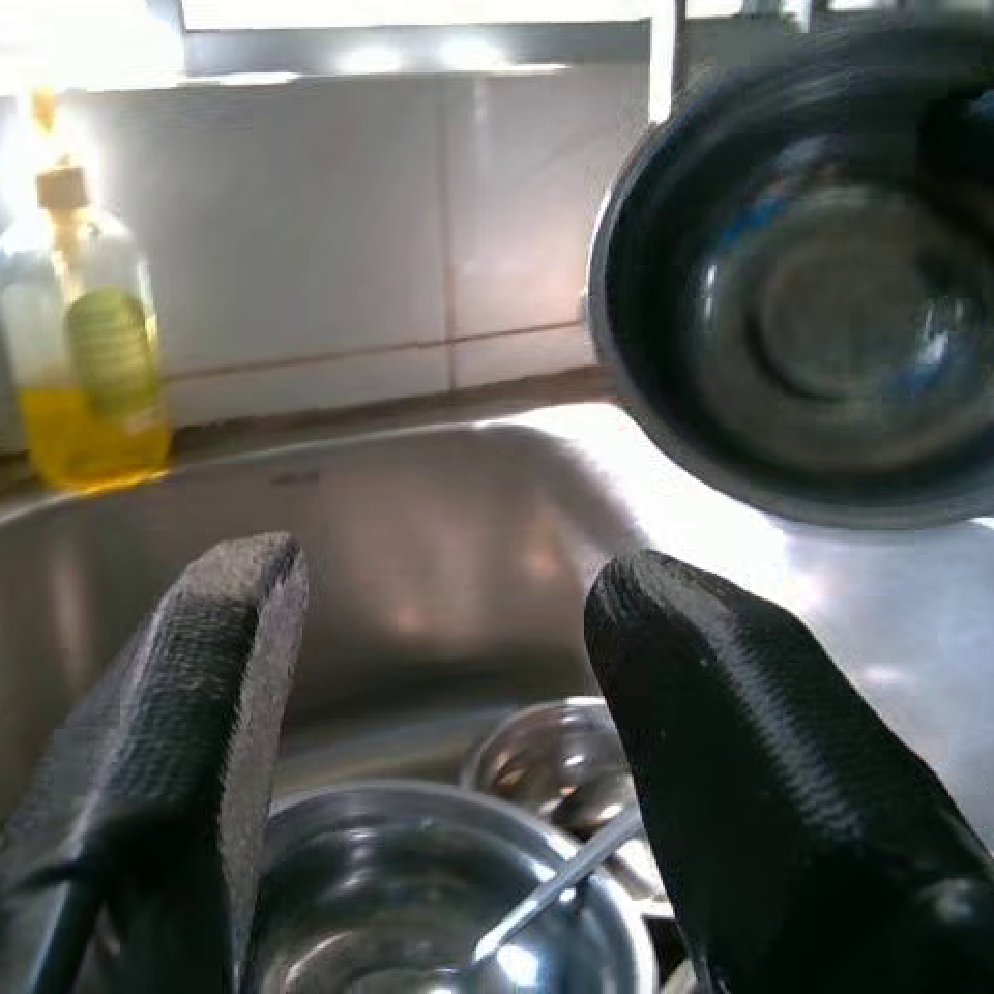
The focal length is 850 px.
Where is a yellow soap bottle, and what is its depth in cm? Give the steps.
Position in the image: (69, 278)
Edge pixels: (30, 102), (116, 485)
Span in pixels = sqrt((116 - 30)^2 + (485 - 102)^2) = 393 px
Real span: about 19.2 cm
Distance from the camera = focal length * real span / span in pixels = 850 * 19.2 / 393 = 41.5 cm
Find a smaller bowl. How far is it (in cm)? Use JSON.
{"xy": [553, 761], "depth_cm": 45.0}
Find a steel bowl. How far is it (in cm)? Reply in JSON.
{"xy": [388, 874], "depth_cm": 36.0}
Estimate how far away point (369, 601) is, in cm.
50.1
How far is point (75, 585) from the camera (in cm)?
42.3
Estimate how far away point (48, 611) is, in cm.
41.2
